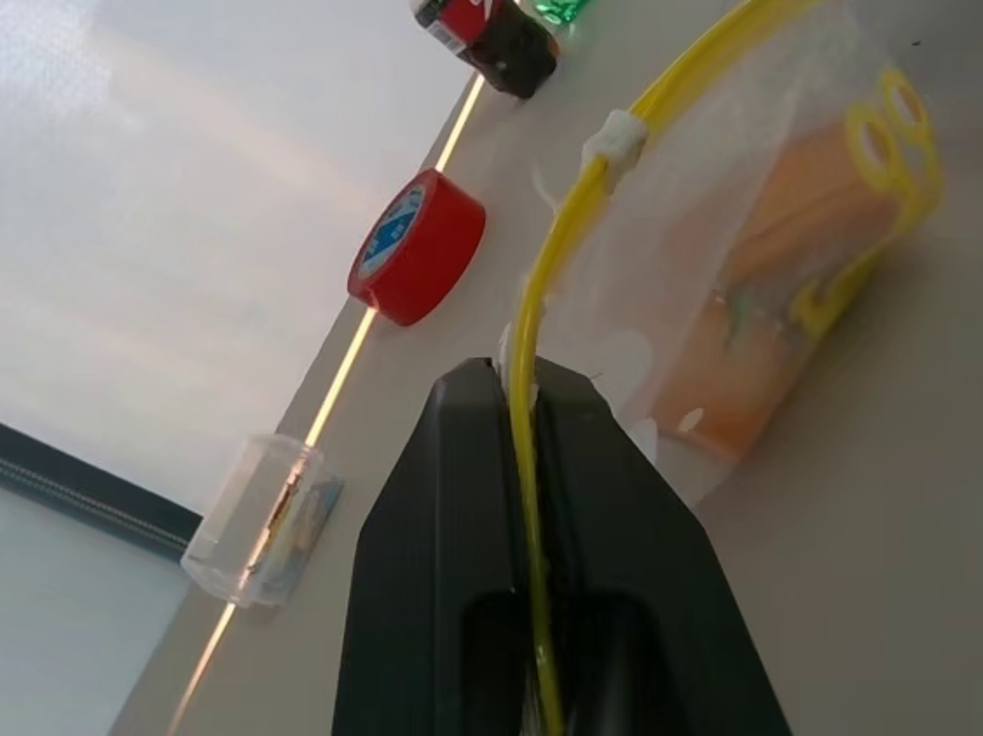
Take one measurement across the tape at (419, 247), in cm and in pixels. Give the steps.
Actual size ≈ 9.9 cm
Edge pixels: (376, 309), (460, 191)
Apparent size = sqrt((460 - 376)^2 + (309 - 191)^2) = 145 px
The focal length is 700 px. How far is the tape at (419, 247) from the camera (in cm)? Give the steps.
Distance from the camera = focal length * actual size / apparent size = 700 * 9.9 / 145 = 47.8 cm
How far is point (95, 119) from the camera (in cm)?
73.4
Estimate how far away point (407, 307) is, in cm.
47.3
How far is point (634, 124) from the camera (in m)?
0.079
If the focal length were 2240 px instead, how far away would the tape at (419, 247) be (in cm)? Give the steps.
Distance from the camera = focal length * actual size / apparent size = 2240 * 9.9 / 145 = 152.9 cm
